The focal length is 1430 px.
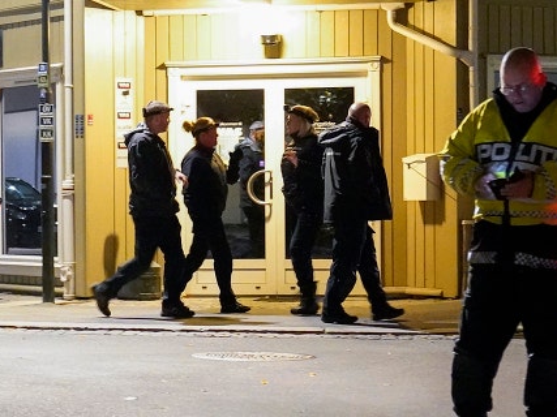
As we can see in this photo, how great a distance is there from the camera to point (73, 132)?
14.4m

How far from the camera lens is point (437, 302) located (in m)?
13.7

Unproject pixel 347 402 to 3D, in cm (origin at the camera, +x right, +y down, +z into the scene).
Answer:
(39, 108, 798)

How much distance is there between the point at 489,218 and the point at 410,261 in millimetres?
8011

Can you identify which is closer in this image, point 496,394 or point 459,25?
point 496,394

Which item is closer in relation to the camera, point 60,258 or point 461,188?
point 461,188

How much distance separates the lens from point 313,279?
13530mm

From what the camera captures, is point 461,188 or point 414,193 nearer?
point 461,188

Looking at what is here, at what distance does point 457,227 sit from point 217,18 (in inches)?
129

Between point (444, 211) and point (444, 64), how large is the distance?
4.69 ft

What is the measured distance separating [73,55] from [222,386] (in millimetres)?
6579

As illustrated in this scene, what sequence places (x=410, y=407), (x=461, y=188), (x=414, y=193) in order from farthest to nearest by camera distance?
(x=414, y=193), (x=410, y=407), (x=461, y=188)

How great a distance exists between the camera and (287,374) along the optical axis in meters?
9.05

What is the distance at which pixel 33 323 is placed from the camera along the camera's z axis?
1216 centimetres

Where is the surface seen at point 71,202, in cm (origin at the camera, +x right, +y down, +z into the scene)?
(-209, -6, 1448)

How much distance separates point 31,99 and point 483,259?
10.00 meters

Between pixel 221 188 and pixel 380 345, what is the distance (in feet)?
8.97

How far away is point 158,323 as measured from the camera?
12.0 meters

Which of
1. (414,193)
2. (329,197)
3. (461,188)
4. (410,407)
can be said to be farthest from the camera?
(414,193)

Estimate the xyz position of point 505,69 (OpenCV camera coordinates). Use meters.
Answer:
(1.00, -0.61, 6.29)

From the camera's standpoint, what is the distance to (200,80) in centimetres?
1460

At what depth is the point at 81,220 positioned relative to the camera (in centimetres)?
1444

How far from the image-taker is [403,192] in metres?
14.1
